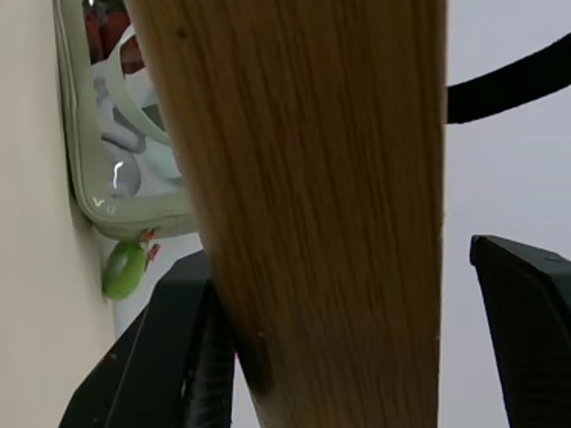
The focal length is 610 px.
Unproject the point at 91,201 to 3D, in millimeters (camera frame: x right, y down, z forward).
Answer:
(-140, -9, 441)

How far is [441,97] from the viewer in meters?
0.062

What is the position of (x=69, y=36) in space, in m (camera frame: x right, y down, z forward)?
(-0.163, -0.135, 0.456)

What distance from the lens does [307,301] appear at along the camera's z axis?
7.6 centimetres

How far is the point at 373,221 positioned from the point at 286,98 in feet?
0.057

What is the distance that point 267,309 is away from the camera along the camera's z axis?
3.00 inches

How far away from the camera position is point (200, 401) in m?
0.069

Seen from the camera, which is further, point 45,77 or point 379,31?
point 45,77

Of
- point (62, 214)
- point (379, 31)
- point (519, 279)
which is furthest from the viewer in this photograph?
point (62, 214)

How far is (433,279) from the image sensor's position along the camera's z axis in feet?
0.239

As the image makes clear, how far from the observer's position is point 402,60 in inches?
2.36

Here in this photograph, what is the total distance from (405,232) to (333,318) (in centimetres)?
1.5

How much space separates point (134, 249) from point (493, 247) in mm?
418

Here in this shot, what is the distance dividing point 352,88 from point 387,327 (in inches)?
1.27

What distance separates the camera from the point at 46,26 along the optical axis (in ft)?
1.432

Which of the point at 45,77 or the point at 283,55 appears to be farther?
the point at 45,77

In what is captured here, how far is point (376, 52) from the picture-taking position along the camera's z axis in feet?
0.196

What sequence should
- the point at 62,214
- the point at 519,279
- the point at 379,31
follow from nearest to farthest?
the point at 379,31 < the point at 519,279 < the point at 62,214

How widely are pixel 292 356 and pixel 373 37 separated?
4.3 centimetres

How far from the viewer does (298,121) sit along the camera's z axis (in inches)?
2.49

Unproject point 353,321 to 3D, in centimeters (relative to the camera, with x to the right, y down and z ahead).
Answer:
(0.9, 1.4, 7.7)
